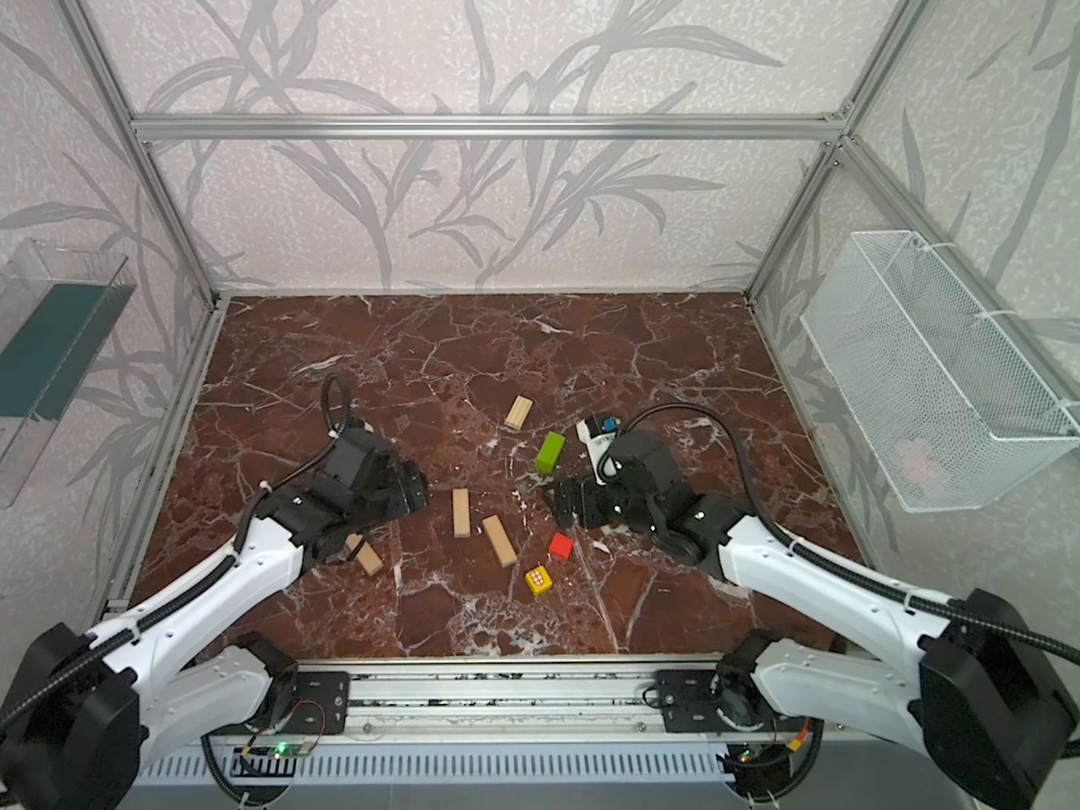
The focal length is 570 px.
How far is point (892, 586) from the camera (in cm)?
47.4
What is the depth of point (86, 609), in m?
0.87
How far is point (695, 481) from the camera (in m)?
0.94
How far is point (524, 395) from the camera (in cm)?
107.1
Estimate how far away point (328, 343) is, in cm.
115.5
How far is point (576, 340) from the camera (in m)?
1.17
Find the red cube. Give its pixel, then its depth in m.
(561, 545), 0.887 m
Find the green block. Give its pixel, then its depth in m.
(550, 449), 0.978 m
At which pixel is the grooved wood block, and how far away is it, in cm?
(522, 405), 104.6 cm
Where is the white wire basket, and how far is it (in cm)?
(922, 414), 80.8 cm
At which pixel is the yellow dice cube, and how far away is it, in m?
(539, 579), 0.840 m
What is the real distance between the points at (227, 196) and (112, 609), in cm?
72.3
